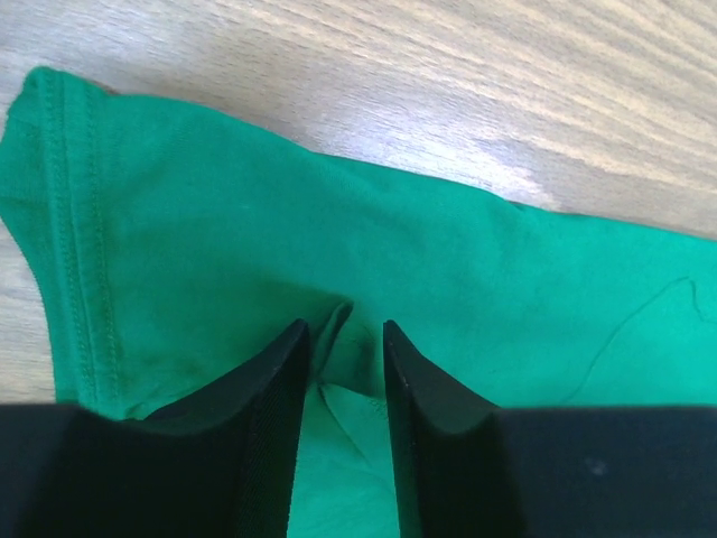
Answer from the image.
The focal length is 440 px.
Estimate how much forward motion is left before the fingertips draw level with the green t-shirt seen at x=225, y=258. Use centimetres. 1.1 centimetres.
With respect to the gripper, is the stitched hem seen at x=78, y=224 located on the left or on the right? Left.
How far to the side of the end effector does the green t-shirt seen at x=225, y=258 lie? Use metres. 0.038 metres left.
